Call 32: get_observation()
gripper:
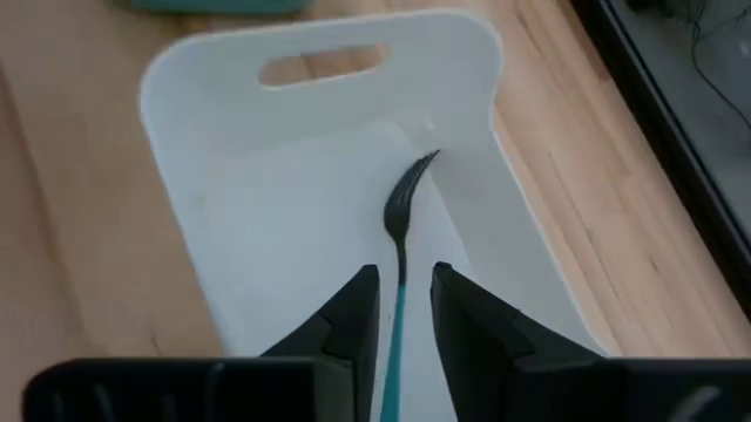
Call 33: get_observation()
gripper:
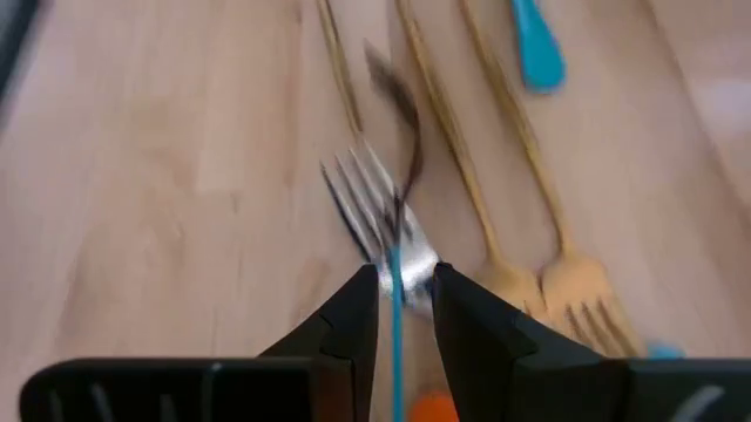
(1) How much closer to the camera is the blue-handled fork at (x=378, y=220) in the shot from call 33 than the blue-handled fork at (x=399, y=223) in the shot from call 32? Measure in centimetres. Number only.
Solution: 4.9
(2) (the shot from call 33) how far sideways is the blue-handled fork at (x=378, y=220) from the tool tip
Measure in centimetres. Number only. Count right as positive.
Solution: -0.9
